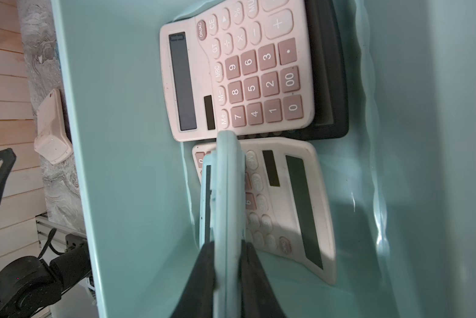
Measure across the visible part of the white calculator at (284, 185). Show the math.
True span: about 10.0 cm
Endpoints: (281, 137), (291, 259)
Span in the image = sqrt((291 - 281)^2 + (259 - 137)^2) = 122 px
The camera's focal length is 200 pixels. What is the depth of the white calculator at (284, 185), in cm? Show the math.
Distance = focal length * true span / span in the image = 200 * 10.0 / 122 = 16.4 cm
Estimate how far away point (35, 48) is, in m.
0.515
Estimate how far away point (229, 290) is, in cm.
7.2
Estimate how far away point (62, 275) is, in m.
0.382
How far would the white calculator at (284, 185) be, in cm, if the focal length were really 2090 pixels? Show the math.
Distance = focal length * true span / span in the image = 2090 * 10.0 / 122 = 171.3 cm
